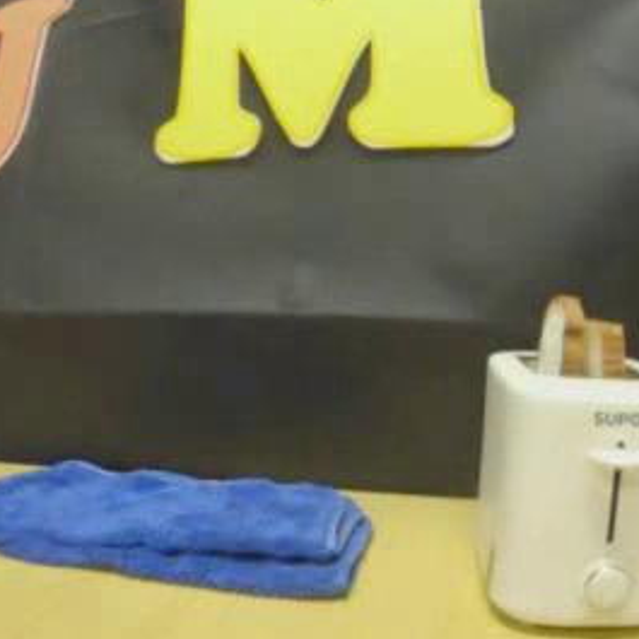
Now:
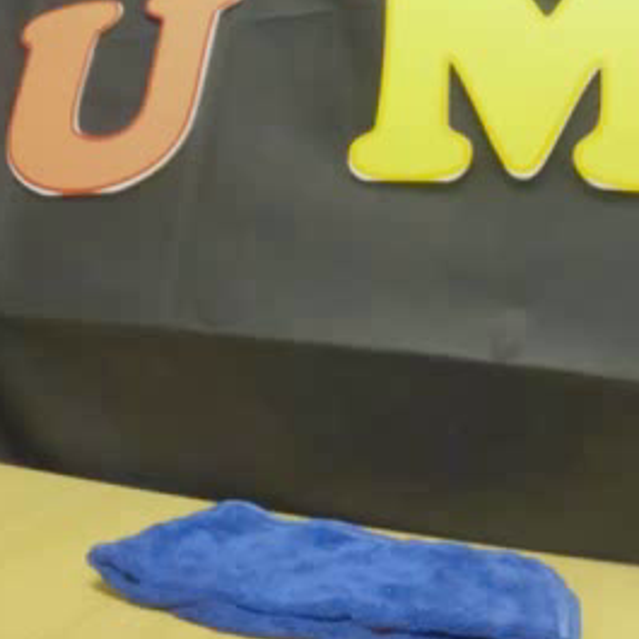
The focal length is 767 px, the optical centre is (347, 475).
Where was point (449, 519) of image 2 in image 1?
[262, 464]
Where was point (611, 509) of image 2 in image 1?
[407, 446]
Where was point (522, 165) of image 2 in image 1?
[303, 134]
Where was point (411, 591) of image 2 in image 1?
[199, 518]
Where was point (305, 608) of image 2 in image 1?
[105, 538]
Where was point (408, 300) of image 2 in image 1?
[208, 267]
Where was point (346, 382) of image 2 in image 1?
[159, 346]
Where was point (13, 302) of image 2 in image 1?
out of view
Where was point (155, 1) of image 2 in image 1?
out of view
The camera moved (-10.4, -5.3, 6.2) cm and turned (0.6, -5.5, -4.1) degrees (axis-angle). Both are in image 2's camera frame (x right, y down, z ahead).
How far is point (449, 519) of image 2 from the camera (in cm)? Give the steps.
Same point in image 1: (262, 464)
Lens distortion: too large to triangulate
Depth by eye ≈ 70.1 cm
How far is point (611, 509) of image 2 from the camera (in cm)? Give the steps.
Same point in image 1: (407, 446)
Lens distortion: too large to triangulate
Depth by eye ≈ 64.3 cm
